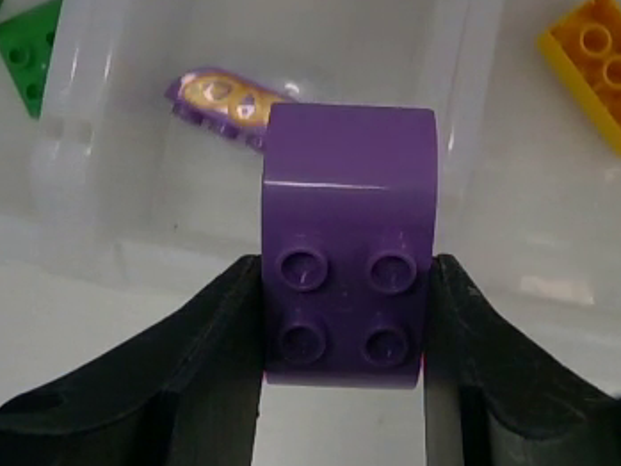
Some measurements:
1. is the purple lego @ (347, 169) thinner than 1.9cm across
nope
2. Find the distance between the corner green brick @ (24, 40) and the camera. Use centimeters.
28.7cm
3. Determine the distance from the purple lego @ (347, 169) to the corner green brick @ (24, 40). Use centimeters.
22.1cm
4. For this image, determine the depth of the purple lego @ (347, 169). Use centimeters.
12.5cm
